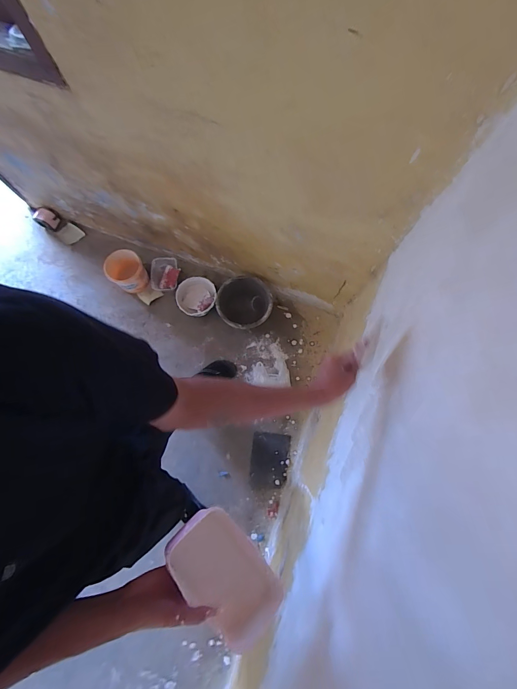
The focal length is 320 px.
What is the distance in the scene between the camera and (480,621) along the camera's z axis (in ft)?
1.760

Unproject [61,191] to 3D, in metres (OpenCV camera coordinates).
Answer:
(-0.867, -0.671, 1.408)

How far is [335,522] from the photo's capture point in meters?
0.706

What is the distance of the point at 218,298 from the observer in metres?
1.461

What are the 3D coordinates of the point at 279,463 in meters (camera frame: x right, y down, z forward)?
(0.090, 0.520, 1.431)

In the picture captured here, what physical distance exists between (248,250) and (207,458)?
35.87 inches

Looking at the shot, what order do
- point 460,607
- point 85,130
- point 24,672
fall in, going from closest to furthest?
point 24,672 → point 460,607 → point 85,130

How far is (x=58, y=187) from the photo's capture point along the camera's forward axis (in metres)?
1.373

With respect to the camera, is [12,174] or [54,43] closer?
[54,43]

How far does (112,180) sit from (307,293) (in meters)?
0.879

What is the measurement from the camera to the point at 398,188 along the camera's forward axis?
784 millimetres

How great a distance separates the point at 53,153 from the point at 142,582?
1329mm

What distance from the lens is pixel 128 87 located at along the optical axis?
0.762m

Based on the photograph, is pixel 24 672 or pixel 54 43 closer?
pixel 24 672

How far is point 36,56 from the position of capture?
2.500 ft

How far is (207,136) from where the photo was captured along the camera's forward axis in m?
0.807

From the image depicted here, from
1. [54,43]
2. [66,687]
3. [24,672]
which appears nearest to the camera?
[24,672]

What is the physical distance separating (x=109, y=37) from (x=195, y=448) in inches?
53.22

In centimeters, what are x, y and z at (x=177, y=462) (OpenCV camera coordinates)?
(-35.0, 50.8, 141.8)

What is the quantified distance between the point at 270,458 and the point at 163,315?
83.5 centimetres

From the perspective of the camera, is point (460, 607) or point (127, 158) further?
point (127, 158)

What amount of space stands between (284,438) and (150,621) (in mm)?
1046

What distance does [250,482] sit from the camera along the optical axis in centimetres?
141.4
